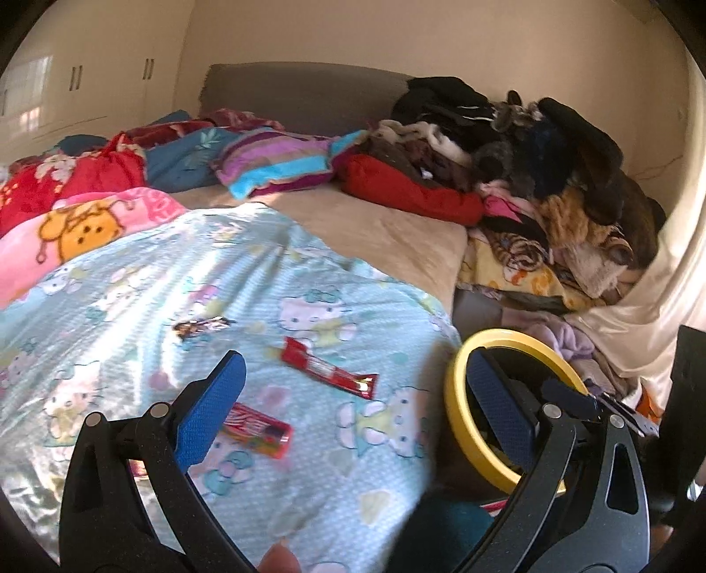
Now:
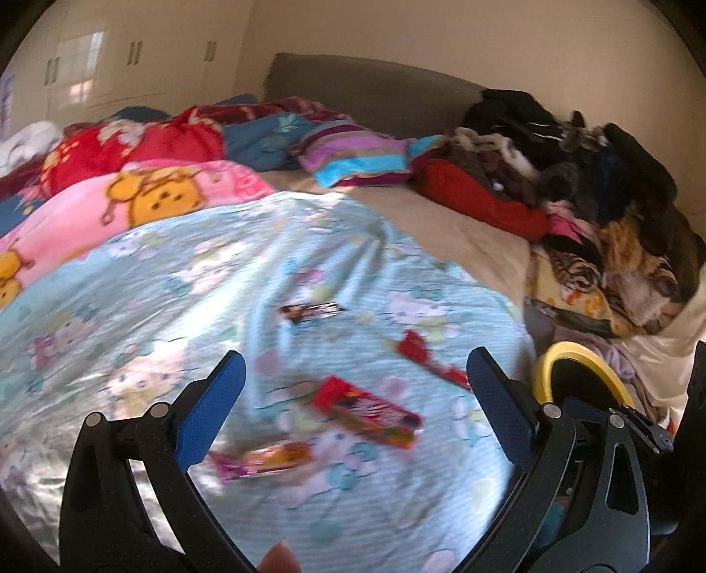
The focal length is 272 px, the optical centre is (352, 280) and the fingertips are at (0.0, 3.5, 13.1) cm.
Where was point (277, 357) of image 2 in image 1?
[169, 372]
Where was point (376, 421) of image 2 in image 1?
[242, 430]
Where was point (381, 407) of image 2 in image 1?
[245, 417]
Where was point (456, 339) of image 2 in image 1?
[352, 341]
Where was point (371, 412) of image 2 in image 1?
[236, 421]
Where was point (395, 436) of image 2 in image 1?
[263, 445]
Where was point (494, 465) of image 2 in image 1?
[391, 475]
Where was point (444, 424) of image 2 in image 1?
[328, 432]
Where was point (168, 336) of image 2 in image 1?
[86, 360]
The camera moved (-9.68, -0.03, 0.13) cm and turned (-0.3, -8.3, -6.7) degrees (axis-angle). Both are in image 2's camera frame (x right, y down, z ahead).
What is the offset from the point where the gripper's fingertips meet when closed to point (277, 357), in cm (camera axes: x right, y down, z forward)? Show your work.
Match in image 1: (169, 372)
Lens distortion: too large to triangulate
Estimated depth ≈ 25.8 cm
Right of the camera ≈ -7.5 cm
Down from the camera ≈ 7.7 cm
Offset = (right, down, depth) − fingertips = (-7.5, 7.7, 25.8) − (0.0, 3.5, 13.1) = (-7.5, 4.2, 12.7) cm
Between the fingers? no
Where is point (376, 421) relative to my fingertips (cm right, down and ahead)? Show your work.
Match in image 1: (242, 430)
Lens distortion: too large to triangulate
Estimated depth ≈ 19.8 cm
Right of the camera ≈ 1.9 cm
Down from the camera ≈ 11.4 cm
Offset = (right, down, depth) − fingertips = (1.9, 11.4, 19.8) − (0.0, 3.5, 13.1) = (1.9, 7.9, 6.7) cm
Between the fingers? no
